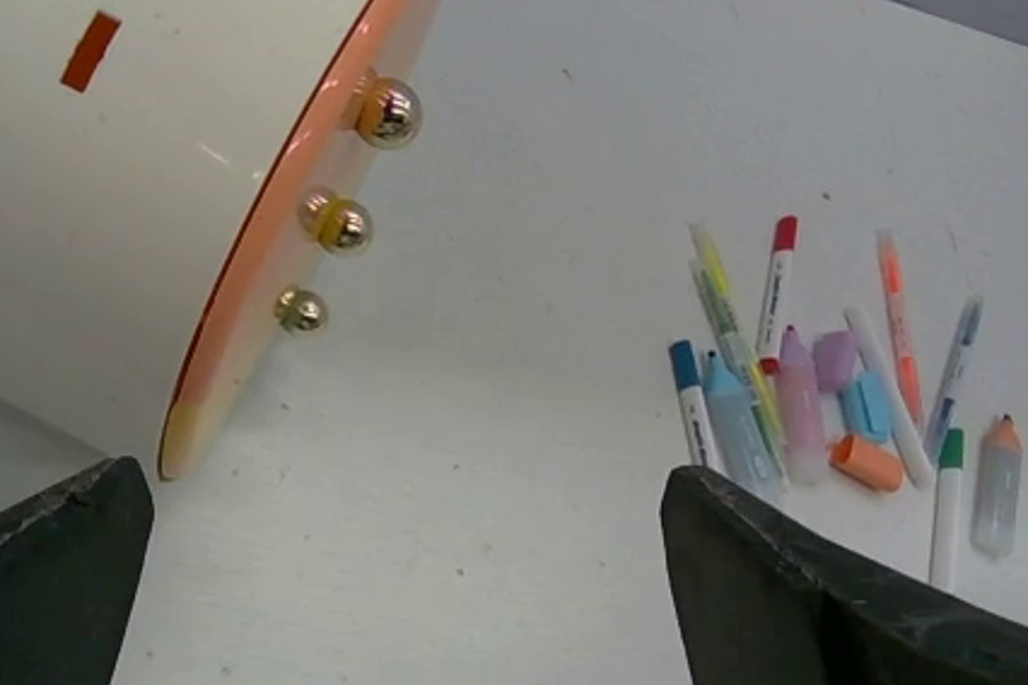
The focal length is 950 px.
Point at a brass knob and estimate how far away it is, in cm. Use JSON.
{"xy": [392, 107], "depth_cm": 30.2}
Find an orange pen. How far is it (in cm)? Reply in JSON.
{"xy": [906, 367], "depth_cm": 62.9}
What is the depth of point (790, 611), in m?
0.10
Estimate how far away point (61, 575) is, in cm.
11.9
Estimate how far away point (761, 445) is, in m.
0.56
